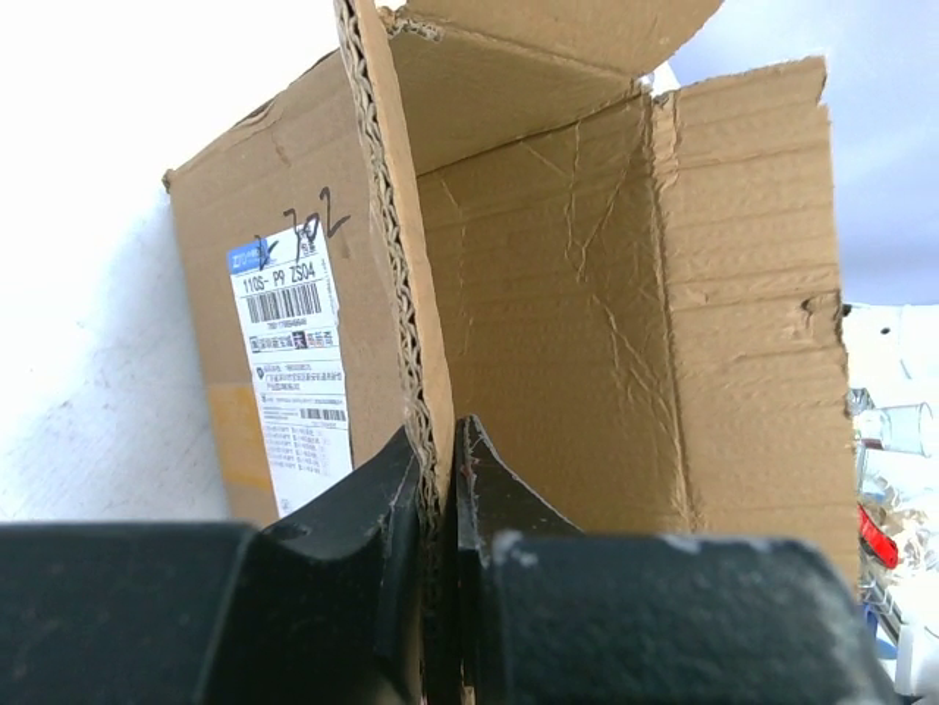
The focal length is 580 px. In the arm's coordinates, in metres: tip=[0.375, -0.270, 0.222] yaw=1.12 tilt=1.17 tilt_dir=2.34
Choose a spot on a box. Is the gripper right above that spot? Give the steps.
Box: pixel (565, 256)
Spot straight below the gripper: (213, 434)
Gap right in the picture ~ 0.117 m
Gap up in the picture ~ 0.088 m
Picture right, in the arm's axes = (cos(yaw), sin(yaw)) = (cos(1.12), sin(1.12)) = (0.436, 0.900)
Picture up, in the arm's axes = (-sin(yaw), cos(yaw)) = (-0.900, 0.436)
Move = gap right * picture right + gap up * picture up = 0.117 * (0.436, 0.900) + 0.088 * (-0.900, 0.436) = (-0.028, 0.144) m
Target = tip + move = (0.375, -0.270) + (-0.028, 0.144) = (0.347, -0.126) m
Length of the move = sqrt((-0.028)**2 + 0.144**2) = 0.147 m
Lined up (within 0.02 m)? 0.147 >= 0.02, so no
